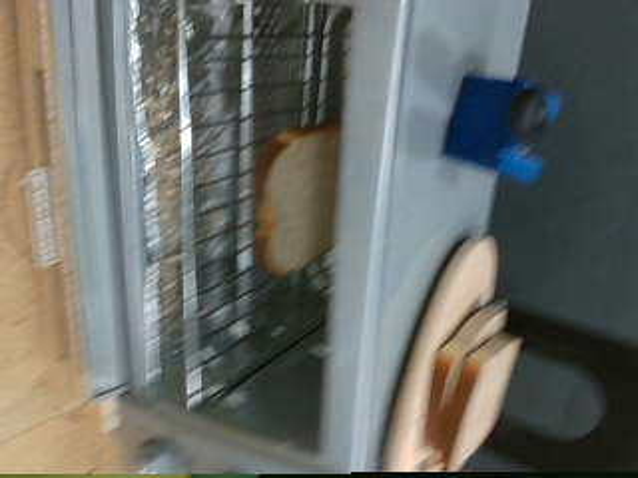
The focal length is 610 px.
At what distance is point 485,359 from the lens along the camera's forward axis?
0.383 metres

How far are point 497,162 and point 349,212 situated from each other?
0.279 feet

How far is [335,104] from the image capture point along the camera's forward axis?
0.534 m

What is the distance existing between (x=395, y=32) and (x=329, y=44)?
9.98 inches

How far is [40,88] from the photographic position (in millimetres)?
383

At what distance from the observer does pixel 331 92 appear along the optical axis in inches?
20.93

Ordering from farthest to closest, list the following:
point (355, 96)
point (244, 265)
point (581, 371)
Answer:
point (244, 265) → point (581, 371) → point (355, 96)

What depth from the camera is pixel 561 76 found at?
1.842ft

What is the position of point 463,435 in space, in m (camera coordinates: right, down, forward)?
(0.085, 0.125, 0.385)

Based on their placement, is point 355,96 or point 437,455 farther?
point 437,455

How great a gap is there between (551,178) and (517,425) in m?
0.243

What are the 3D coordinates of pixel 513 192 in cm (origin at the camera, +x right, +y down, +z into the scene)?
(18.3, -4.4, 60.7)

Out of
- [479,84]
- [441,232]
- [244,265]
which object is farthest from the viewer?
[244,265]

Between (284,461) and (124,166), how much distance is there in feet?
0.685

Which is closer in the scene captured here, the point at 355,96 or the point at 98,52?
the point at 355,96

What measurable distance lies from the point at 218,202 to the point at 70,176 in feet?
0.415

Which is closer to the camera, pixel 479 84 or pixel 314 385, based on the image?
pixel 479 84

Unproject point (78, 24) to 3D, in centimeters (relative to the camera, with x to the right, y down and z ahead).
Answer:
(-13.8, -11.7, 33.9)

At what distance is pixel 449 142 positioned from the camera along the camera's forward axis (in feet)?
1.147

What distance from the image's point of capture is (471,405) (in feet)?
1.237

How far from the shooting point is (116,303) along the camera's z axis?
41.2 cm

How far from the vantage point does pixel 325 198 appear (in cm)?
44.8

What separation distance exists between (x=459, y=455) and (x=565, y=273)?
27.1 cm
